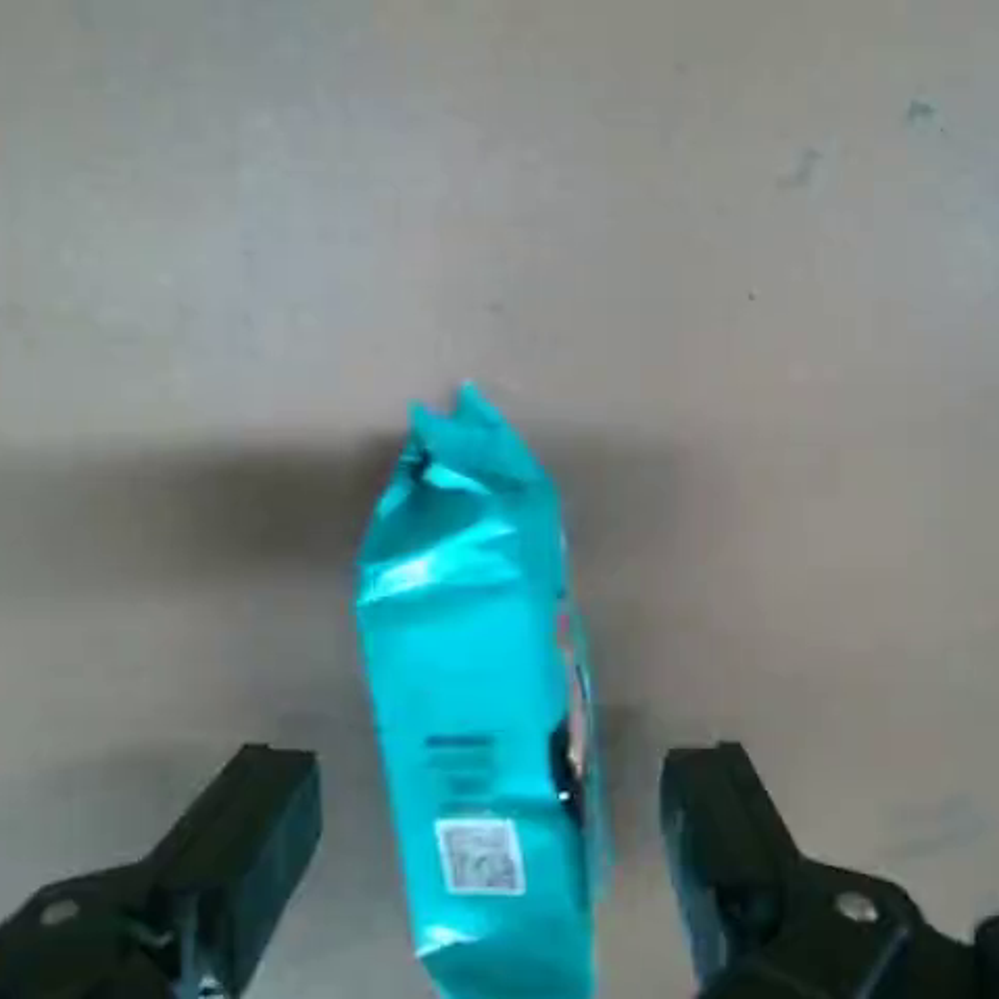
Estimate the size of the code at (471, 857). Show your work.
Real span ≈ 1.5 cm
Edges: (441, 857), (522, 857)
Apparent span = 522 - 441 = 81 px
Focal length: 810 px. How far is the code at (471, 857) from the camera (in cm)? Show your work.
Distance from the camera = focal length · real span / apparent span = 810 · 1.5 / 81 = 15.0 cm
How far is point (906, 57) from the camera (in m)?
0.189
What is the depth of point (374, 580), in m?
0.142
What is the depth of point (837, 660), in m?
0.209
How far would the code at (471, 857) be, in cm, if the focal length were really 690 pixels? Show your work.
Distance from the camera = focal length · real span / apparent span = 690 · 1.5 / 81 = 12.8 cm
